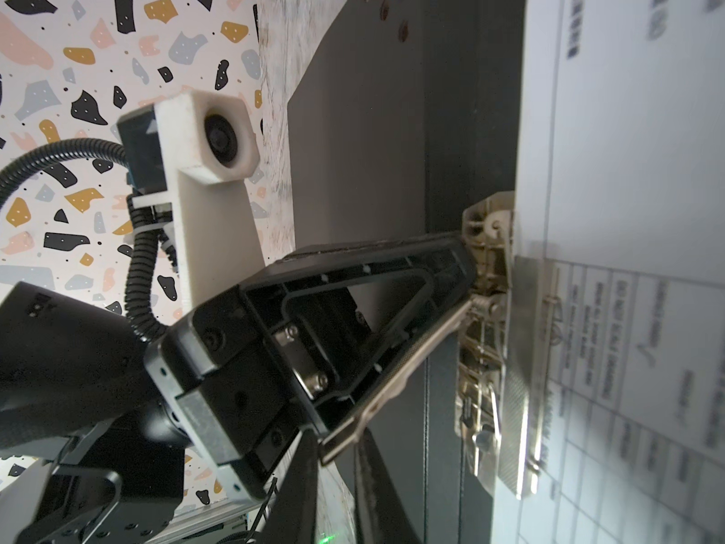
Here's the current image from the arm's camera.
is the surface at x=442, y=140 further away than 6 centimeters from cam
Yes.
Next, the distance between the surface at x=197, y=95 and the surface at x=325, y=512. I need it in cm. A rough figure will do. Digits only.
39
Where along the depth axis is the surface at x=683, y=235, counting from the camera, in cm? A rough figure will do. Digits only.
6
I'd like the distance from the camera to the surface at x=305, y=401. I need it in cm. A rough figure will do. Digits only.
11
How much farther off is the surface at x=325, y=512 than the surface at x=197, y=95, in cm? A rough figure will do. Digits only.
23
